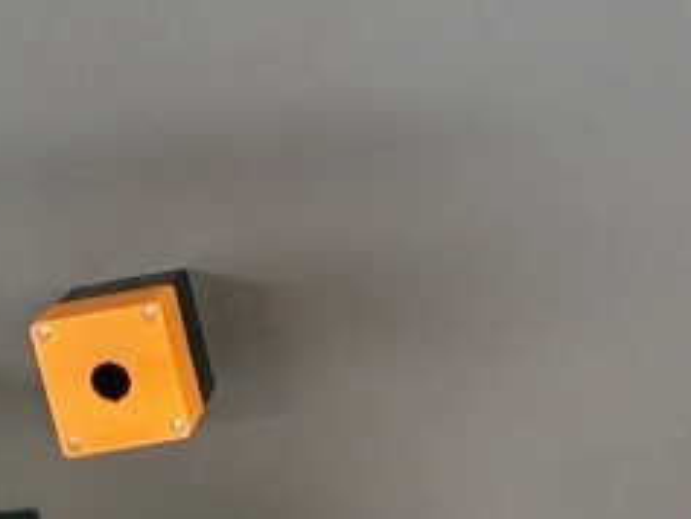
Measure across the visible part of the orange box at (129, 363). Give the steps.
Real size: about 8.5 cm
Edge pixels: (44, 383), (203, 347)
Apparent size = sqrt((203 - 44)^2 + (383 - 347)^2) = 163 px
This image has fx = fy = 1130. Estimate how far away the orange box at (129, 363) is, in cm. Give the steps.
Depth = focal length * real size / apparent size = 1130 * 8.5 / 163 = 58.9 cm
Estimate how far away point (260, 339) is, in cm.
66.1
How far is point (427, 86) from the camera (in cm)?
63.4
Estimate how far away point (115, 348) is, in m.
0.595
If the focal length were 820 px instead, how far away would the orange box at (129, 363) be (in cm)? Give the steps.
Depth = focal length * real size / apparent size = 820 * 8.5 / 163 = 42.8 cm
